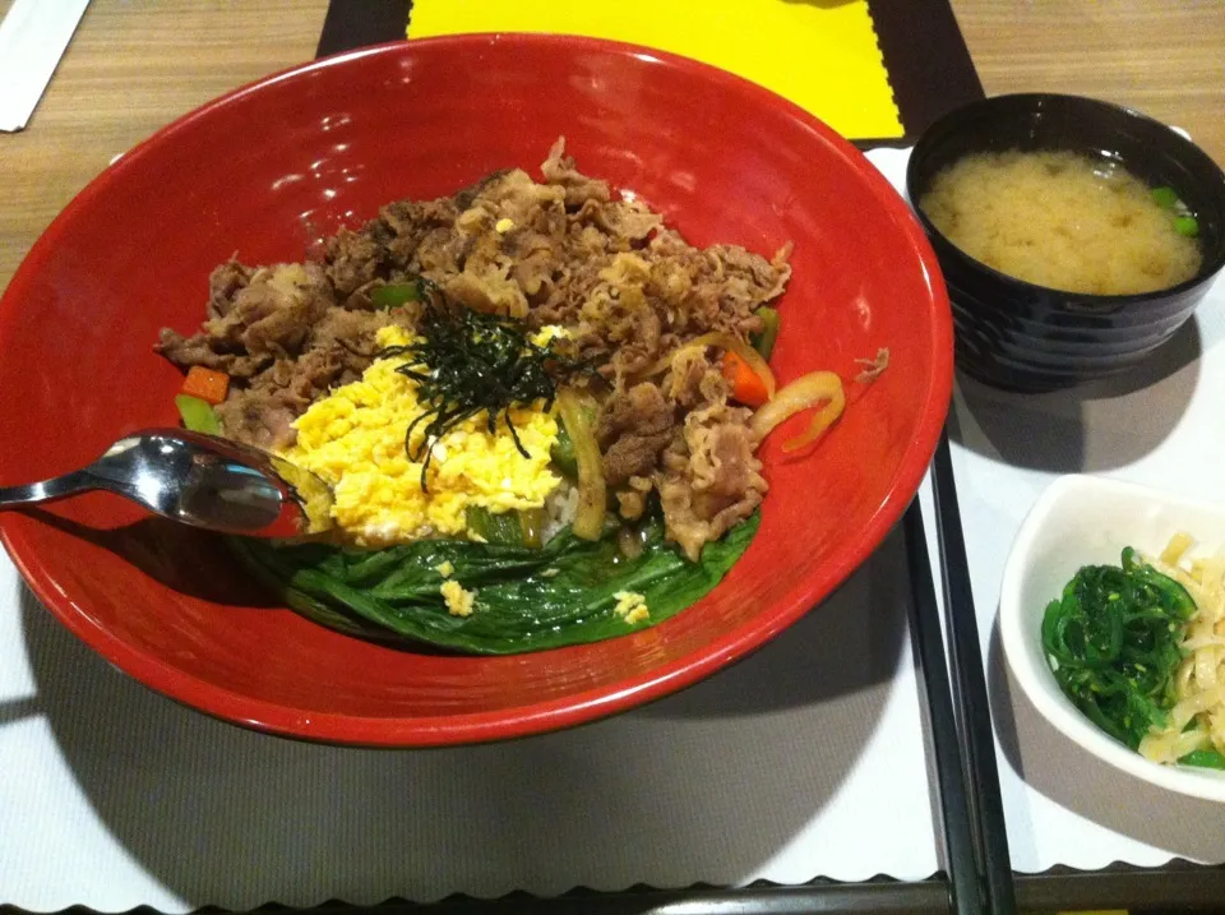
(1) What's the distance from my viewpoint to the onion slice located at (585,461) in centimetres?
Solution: 25.3cm
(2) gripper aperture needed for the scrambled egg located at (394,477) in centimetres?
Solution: 6.6cm
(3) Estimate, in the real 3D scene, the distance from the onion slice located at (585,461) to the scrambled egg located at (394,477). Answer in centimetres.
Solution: 4.5cm
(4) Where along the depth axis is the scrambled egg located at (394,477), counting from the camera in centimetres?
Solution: 25.1cm
